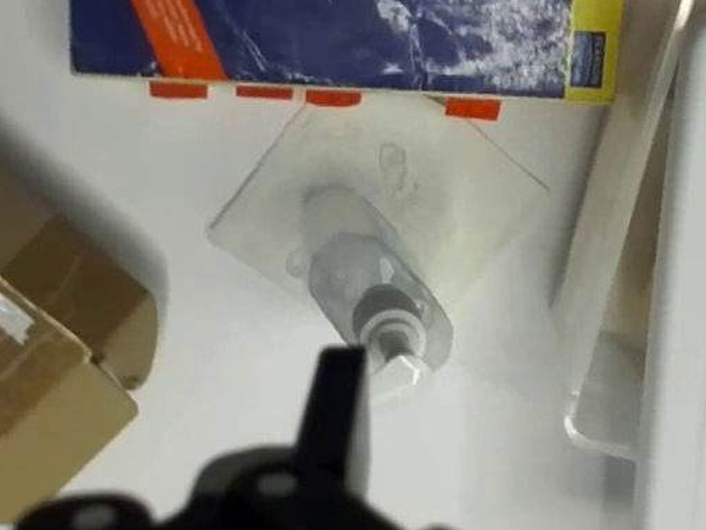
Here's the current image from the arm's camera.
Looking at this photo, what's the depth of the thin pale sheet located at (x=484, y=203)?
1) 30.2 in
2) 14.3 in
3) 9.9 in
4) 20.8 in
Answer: 4)
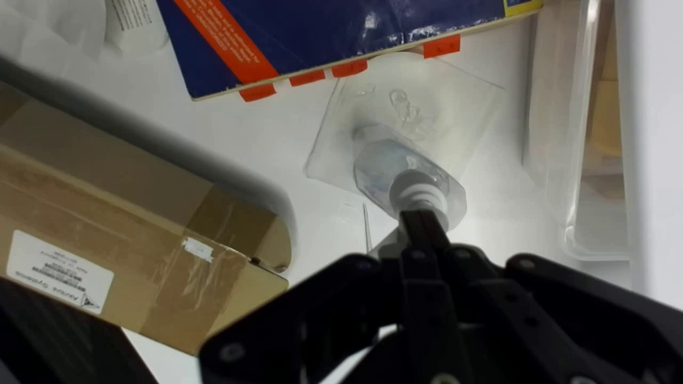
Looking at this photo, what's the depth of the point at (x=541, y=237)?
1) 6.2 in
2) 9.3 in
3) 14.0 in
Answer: 3)
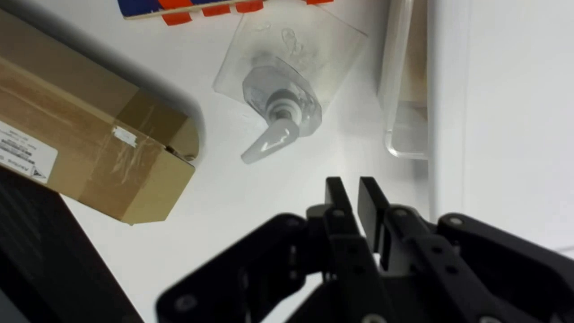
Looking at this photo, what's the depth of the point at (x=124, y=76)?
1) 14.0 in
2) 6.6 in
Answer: 1)
